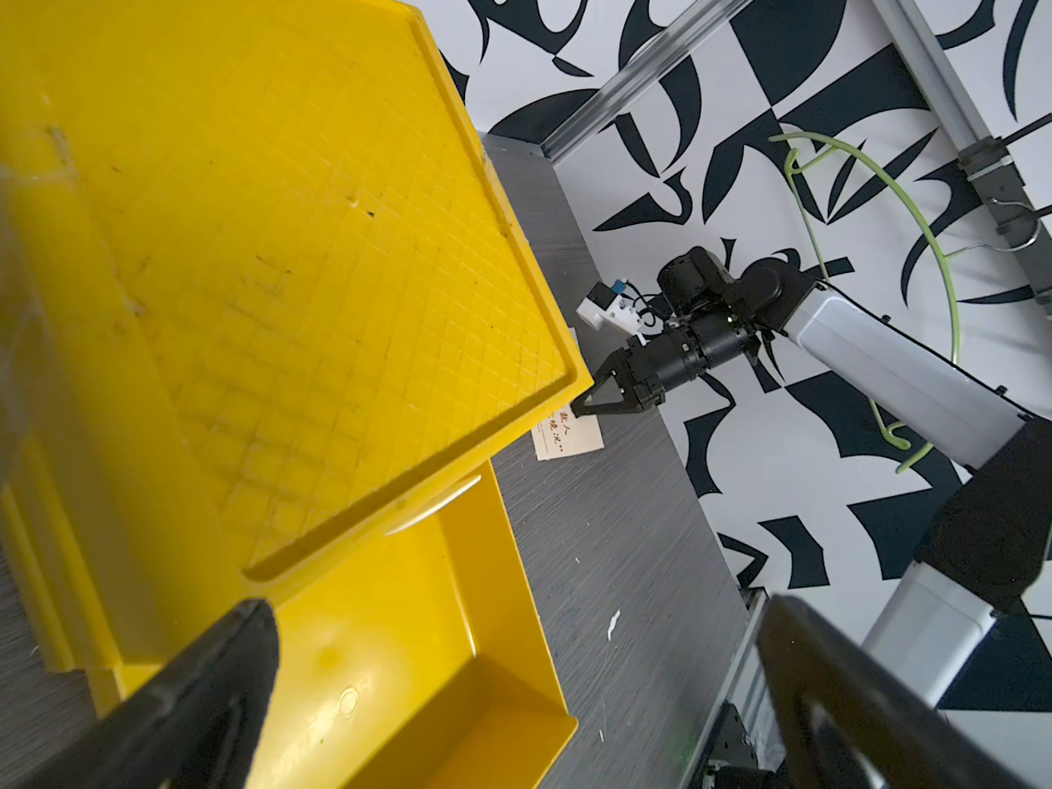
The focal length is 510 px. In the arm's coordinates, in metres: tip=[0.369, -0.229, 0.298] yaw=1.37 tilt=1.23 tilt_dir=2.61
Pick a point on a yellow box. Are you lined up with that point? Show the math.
Yellow box: at (245, 320)
Where the gripper would land if lowered straight down: (352, 657)
Error right in the image ≈ -0.051 m
Error up in the image ≈ 0.074 m
Image right, in the arm's axes = (cos(yaw), sin(yaw)) = (cos(1.37), sin(1.37)) = (0.199, 0.980)
Image up, in the arm's axes = (-sin(yaw), cos(yaw)) = (-0.980, 0.199)
Move = error right × image right + error up × image up = -0.051 × (0.199, 0.980) + 0.074 × (-0.980, 0.199) = (-0.083, -0.035) m
Target = tip + move = (0.369, -0.229) + (-0.083, -0.035) = (0.286, -0.264) m
Length of the move = √((-0.083)² + (-0.035)²) = 0.090 m
Lined up (within 0.02 m)? 0.090 ≥ 0.02, so no
